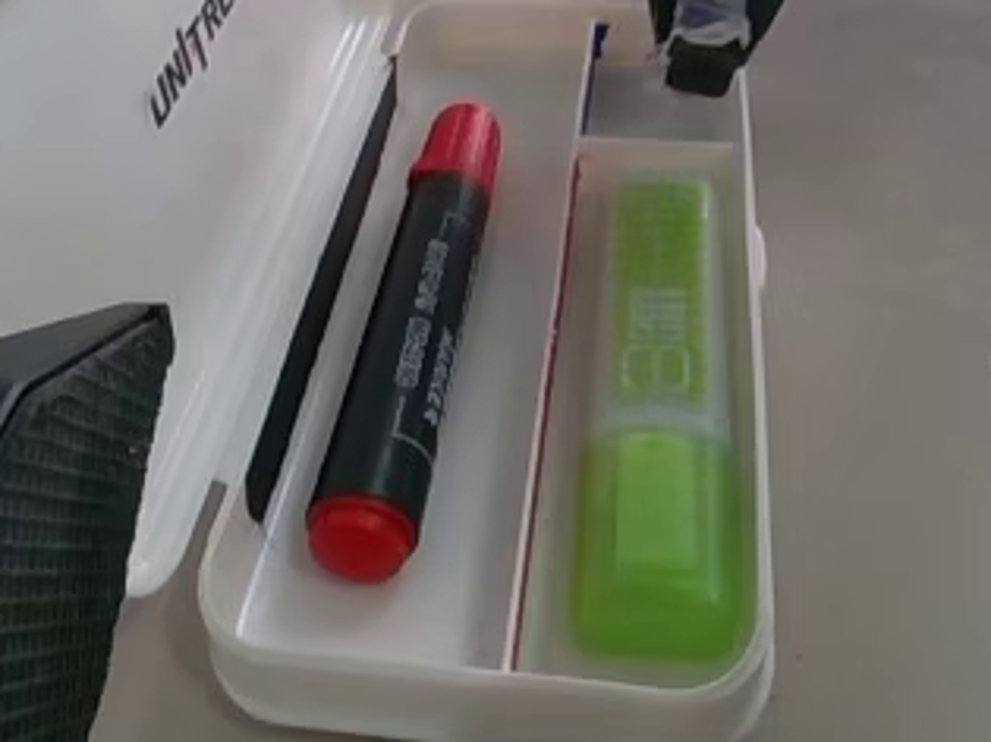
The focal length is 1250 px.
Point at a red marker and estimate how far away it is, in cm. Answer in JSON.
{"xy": [369, 495], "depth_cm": 19.5}
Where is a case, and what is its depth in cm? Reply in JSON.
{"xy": [152, 92], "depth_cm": 20.7}
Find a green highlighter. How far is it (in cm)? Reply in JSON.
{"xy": [665, 589], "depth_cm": 18.4}
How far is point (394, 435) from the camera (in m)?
0.204
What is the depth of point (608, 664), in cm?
18.7
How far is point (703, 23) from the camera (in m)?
0.261
